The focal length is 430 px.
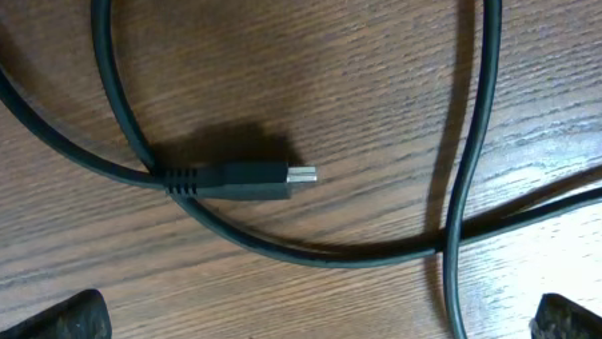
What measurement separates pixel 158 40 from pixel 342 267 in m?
0.106

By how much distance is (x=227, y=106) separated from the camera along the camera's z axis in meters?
0.155

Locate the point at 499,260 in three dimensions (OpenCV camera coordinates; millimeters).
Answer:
(81, 37, 173)

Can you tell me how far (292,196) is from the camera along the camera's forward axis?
0.165 m

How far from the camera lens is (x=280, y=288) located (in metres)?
0.180

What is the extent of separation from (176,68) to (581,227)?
16.6 centimetres

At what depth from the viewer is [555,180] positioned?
0.160 m

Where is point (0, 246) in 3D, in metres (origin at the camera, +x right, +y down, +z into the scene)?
(-0.119, 0.030, 0.177)

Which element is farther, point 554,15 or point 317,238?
point 317,238

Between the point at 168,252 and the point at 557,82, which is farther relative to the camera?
the point at 168,252

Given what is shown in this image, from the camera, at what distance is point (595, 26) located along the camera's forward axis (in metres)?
0.141

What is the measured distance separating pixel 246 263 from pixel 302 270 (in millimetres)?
23

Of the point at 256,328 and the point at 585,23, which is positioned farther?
the point at 256,328

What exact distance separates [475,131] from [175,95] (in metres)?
0.105

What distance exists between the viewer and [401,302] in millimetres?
181

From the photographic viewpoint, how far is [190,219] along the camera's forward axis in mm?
170

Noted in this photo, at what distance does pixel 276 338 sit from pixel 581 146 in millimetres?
144

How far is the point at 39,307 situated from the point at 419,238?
16.0 cm

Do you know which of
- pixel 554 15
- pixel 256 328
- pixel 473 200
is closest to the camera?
pixel 554 15

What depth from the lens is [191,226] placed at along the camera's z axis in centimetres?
17.1

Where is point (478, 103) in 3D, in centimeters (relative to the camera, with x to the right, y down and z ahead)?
(6.0, -2.2, 14.3)

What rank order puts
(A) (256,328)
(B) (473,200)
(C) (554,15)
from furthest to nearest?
(A) (256,328)
(B) (473,200)
(C) (554,15)

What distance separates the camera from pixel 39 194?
0.553 feet
